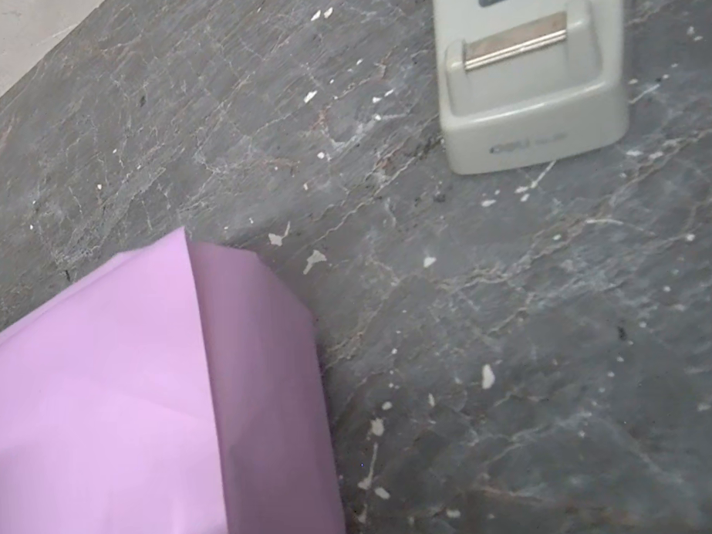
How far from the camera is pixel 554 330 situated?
0.181m

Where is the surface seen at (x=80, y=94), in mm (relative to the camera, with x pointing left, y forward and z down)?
(222, 391, -135)

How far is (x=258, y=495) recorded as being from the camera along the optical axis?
0.388 feet

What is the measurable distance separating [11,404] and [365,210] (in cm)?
15.4

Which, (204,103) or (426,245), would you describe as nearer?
(426,245)

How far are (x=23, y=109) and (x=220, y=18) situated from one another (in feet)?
0.772

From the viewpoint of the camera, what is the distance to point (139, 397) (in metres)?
0.123

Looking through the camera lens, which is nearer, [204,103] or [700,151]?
[700,151]

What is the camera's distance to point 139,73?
1.184 ft

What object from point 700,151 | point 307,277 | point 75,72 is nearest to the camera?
point 700,151

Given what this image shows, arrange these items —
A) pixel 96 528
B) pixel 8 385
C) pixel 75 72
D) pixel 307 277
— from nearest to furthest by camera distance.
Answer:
1. pixel 96 528
2. pixel 8 385
3. pixel 307 277
4. pixel 75 72

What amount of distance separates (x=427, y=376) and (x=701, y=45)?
0.125 meters

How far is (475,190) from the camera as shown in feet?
0.700

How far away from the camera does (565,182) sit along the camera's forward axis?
202 millimetres

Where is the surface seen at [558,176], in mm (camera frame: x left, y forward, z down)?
(-61, 205, -27)

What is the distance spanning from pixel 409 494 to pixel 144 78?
12.39 inches

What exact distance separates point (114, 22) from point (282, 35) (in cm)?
20.7

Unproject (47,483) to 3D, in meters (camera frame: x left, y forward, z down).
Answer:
(0.084, 0.123, 0.057)

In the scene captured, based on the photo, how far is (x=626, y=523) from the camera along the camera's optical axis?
153 millimetres

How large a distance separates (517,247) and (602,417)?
2.21 inches

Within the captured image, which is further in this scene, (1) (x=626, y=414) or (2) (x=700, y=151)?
(2) (x=700, y=151)

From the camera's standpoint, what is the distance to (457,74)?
18.5cm

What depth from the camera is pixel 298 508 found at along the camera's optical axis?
0.132 meters
